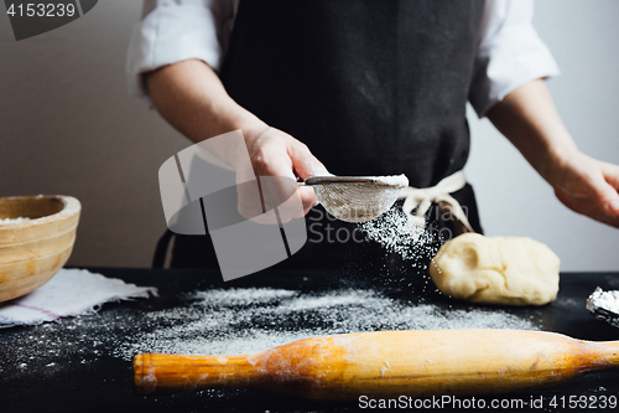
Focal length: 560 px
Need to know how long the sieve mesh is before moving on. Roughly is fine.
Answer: It's 94 mm long.
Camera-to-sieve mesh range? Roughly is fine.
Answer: That's 575 mm.
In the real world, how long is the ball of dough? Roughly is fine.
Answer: It measures roughly 159 mm.
